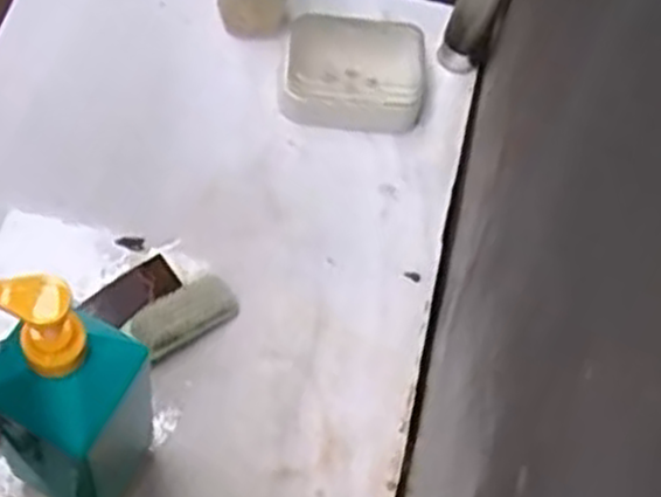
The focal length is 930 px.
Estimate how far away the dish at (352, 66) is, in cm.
85.6
